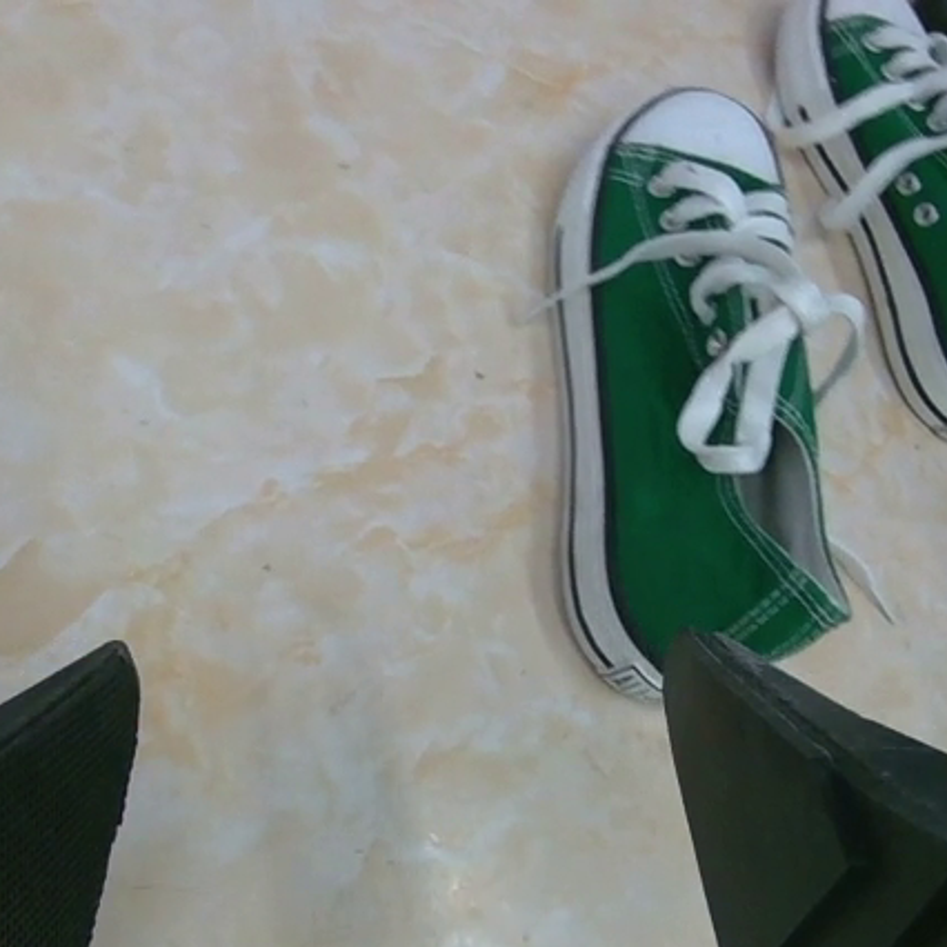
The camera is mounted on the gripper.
The separation between the fingertips and the green shoe at 694,550 measures 15.2 cm.
